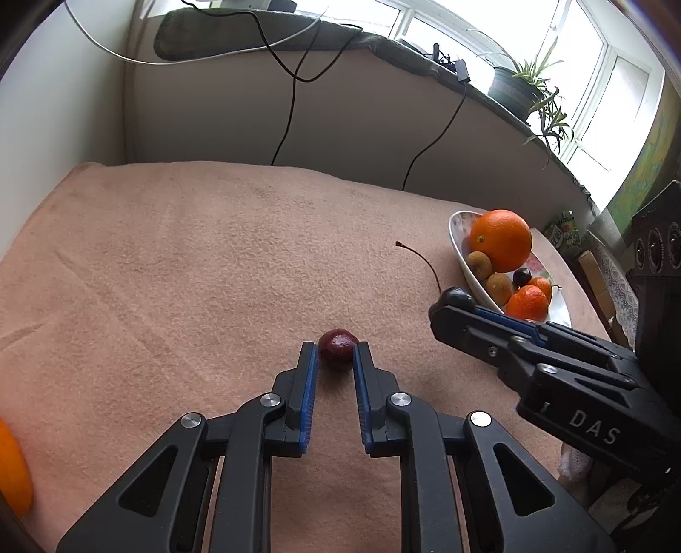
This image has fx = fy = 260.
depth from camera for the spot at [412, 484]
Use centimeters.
4.7 centimeters
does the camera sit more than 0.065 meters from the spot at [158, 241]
yes
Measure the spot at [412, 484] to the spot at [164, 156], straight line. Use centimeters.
46.8 centimeters
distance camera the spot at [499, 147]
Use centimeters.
42.7 centimeters
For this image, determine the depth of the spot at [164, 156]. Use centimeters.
31.5 centimeters
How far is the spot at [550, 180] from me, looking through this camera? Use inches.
20.7 inches
